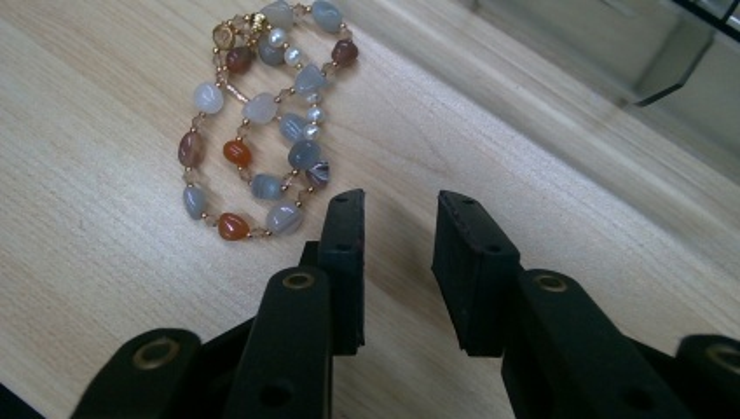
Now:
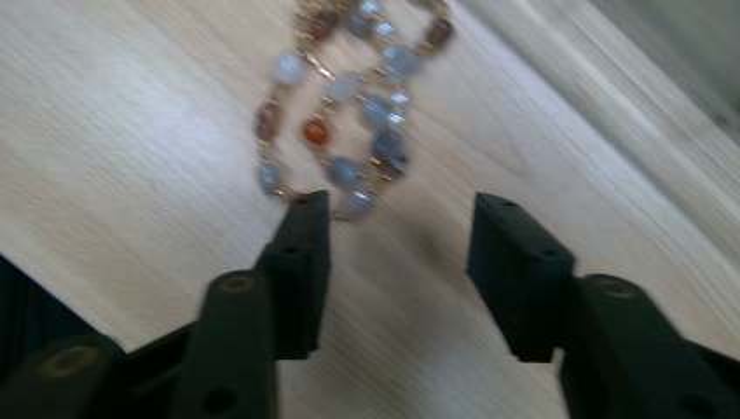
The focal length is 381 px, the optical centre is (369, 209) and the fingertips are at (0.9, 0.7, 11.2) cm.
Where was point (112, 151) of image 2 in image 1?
[41, 195]
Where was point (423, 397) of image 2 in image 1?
out of view
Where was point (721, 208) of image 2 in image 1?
[647, 184]
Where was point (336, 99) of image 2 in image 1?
[252, 119]
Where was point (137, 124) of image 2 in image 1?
[67, 168]
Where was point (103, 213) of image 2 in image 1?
[29, 260]
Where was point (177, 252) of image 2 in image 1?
[104, 292]
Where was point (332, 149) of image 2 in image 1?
[255, 168]
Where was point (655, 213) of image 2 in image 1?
[584, 196]
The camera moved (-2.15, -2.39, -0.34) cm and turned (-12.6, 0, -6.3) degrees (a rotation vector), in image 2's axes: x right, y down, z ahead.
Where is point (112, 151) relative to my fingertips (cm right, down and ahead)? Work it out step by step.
Same point in image 1: (41, 195)
Lens distortion: small
With the camera's turn undone = (41, 195) rotated by (12.6, 0, 6.3) degrees = (35, 71)
Disparity in y = 71 - 151 = -80 px
Pixels from centre = 71 - 209 = -138 px
Depth = (focal length * move down - pixels from centre * move ahead) / disparity = (381 * (-2.39) - (-138) * (-0.34)) / (-80) = (-910.59 - 46.92) / (-80) = -957.51 / (-80) = 12.0 cm
Right of the camera = (x - centre x) * depth / focal length = (112 - 369) * 12.0 / 381 = -8.1 cm
Down from the camera = (y - centre y) * depth / focal length = (151 - 209) * 12.0 / 381 = -1.8 cm
From the fingertips = (right, down, depth) - fingertips = (-8.1, -1.8, 12.0) - (0.9, 0.7, 11.2) = (-9.0, -2.5, 0.8) cm
Between the fingers? no
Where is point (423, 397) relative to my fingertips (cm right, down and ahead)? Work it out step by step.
Same point in image 1: out of view, so can't triangulate
Depth ≈ 12.9 cm
Right of the camera = (x - centre x) * depth / focal length = (423 - 369) * 12.9 / 381 = 1.8 cm
Down from the camera = (y - centre y) * depth / focal length = (397 - 209) * 12.9 / 381 = 6.4 cm
From the fingertips = (right, down, depth) - fingertips = (1.8, 6.4, 12.9) - (0.9, 0.7, 11.2) = (0.9, 5.7, 1.7) cm
Between the fingers? no
